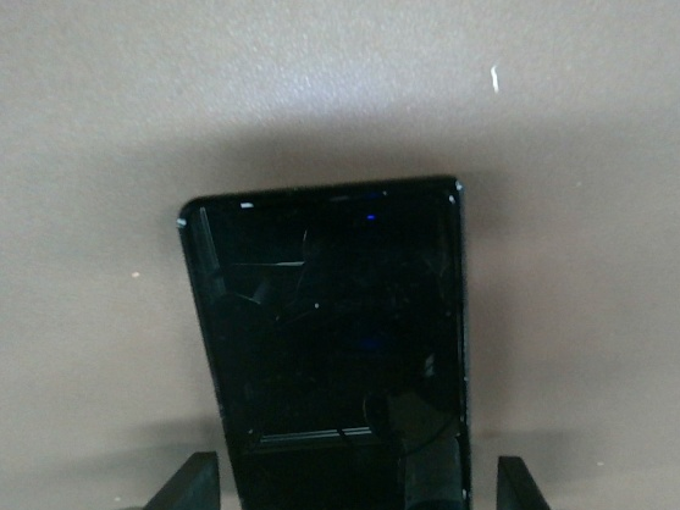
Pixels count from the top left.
Input: Give me the side offset to the phone at column 330, row 287, measured from the fingertips. Report lengths in metres.
Output: 0.005m to the left.
Input: In image space from the wrist cam, does the gripper go up or down toward the phone at column 330, row 287?
Output: Up.
